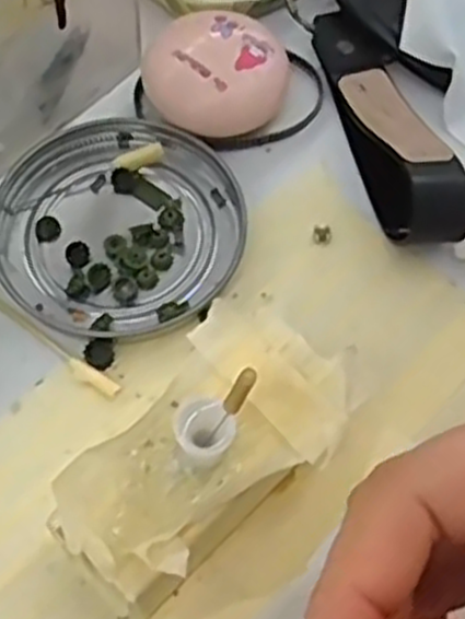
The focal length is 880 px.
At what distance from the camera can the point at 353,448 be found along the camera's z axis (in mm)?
251

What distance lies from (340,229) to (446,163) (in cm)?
3.9

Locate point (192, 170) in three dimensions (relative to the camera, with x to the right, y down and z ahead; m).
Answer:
(-0.014, -0.048, 0.298)

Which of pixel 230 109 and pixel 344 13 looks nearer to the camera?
pixel 230 109

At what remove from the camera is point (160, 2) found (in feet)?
1.05

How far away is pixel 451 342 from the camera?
0.888ft

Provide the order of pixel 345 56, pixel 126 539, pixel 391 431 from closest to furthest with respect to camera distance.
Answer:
pixel 126 539 → pixel 391 431 → pixel 345 56

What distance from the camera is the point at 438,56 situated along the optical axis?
0.974 ft

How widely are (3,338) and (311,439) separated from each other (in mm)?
104

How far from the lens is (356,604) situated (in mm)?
155

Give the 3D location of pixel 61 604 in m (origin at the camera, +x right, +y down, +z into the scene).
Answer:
(-0.046, 0.079, 0.234)

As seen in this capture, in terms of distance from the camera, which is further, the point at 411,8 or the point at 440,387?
the point at 411,8

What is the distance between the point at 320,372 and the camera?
0.750ft

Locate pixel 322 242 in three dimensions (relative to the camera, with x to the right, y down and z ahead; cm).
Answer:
(2.9, -2.2, 28.4)

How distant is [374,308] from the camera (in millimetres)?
274

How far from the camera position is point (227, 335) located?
0.23 meters

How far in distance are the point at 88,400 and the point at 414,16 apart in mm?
171

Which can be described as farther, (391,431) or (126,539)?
(391,431)

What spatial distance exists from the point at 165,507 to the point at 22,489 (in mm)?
57

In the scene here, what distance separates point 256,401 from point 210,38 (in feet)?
0.44

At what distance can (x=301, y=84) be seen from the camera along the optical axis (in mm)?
312

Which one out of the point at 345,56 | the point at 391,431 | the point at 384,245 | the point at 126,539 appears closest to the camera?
the point at 126,539
